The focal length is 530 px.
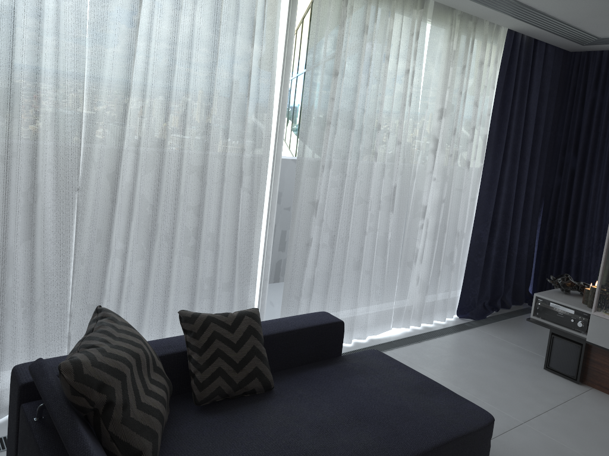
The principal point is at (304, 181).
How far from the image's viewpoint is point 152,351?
81.5 inches

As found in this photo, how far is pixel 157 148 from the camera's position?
109 inches

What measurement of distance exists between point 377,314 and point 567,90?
9.88 feet

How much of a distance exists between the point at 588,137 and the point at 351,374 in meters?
3.68

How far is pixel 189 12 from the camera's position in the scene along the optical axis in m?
2.80

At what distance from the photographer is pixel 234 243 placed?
3.14 meters

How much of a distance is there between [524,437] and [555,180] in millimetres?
3005

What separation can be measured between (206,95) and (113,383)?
5.39 feet

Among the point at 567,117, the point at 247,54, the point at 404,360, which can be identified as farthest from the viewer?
the point at 567,117

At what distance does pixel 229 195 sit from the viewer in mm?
3129

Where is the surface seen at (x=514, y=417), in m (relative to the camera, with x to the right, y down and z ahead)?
(1.23, 1.38, 3.07)

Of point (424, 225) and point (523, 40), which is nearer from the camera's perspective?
point (424, 225)

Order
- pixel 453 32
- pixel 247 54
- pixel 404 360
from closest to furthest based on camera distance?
pixel 247 54 → pixel 404 360 → pixel 453 32

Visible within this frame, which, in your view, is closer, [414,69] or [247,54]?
[247,54]

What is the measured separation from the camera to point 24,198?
244 cm

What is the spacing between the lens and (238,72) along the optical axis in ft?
10.0

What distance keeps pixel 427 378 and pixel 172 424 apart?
4.49ft

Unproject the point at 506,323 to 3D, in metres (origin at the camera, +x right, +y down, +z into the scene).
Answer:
(1.81, 1.28, 4.71)

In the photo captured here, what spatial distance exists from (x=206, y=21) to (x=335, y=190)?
1.39 m

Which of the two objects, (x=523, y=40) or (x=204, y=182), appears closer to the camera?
(x=204, y=182)

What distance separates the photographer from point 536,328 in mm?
4668

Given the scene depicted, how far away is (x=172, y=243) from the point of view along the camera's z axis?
2917mm

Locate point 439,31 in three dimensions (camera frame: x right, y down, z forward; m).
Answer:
(1.02, -1.14, 3.98)
